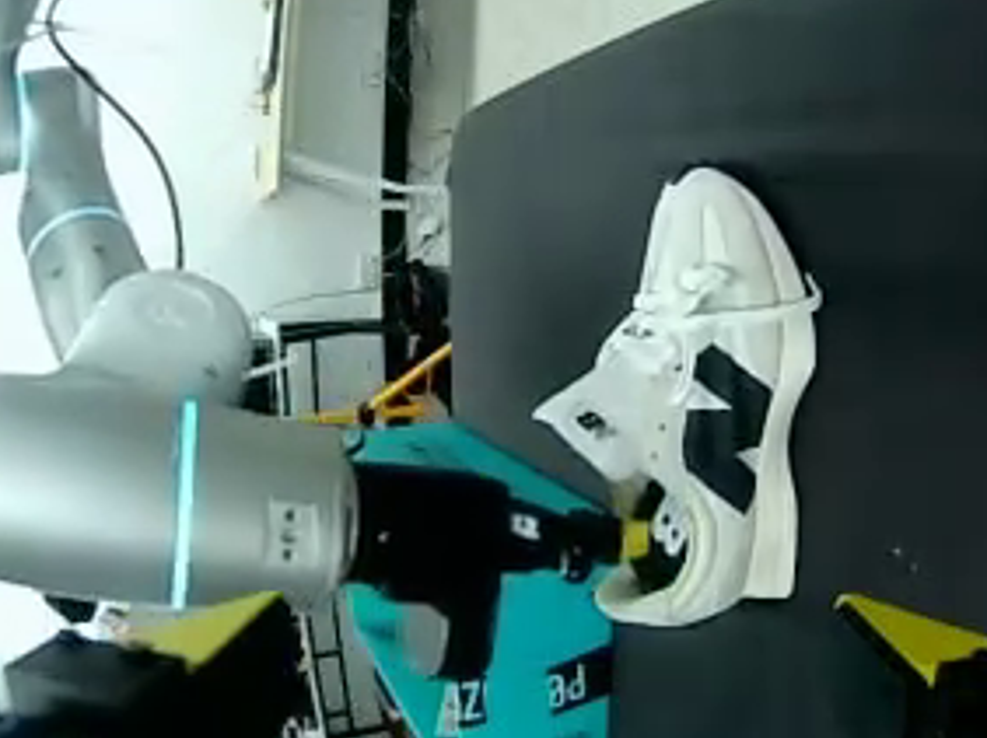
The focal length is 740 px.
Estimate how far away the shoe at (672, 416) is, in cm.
45.6
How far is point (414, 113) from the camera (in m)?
3.306
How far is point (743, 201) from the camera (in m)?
0.428
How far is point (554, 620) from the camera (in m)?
0.616
